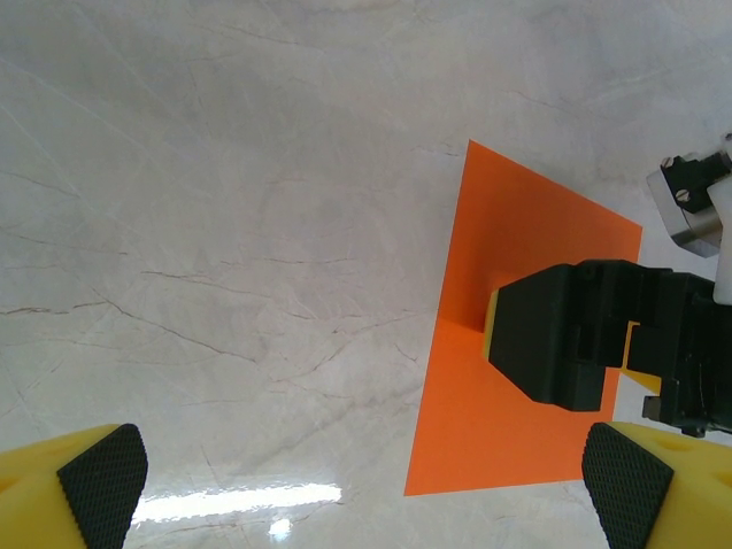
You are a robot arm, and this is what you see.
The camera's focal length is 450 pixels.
Find the distance between the surface at x=205, y=339 and the camera. 0.172 m
Tell me the depth offset from the surface at x=663, y=205 to the surface at x=560, y=21. 0.066 m
Which is more close to camera, the surface at x=608, y=213 or the surface at x=340, y=395? the surface at x=340, y=395
So how far is the surface at x=663, y=205 from the surface at x=560, y=21? 0.142 m
Is the separation between the surface at x=124, y=255 and the camera under 0.3 m? yes
Please tell me the depth of the surface at x=377, y=315 as seen from the camera. 0.216 m
Distance from the surface at x=124, y=255 to the surface at x=205, y=339? 0.042 m
How far does the surface at x=340, y=395 sit from the surface at x=377, y=315? 0.041 m
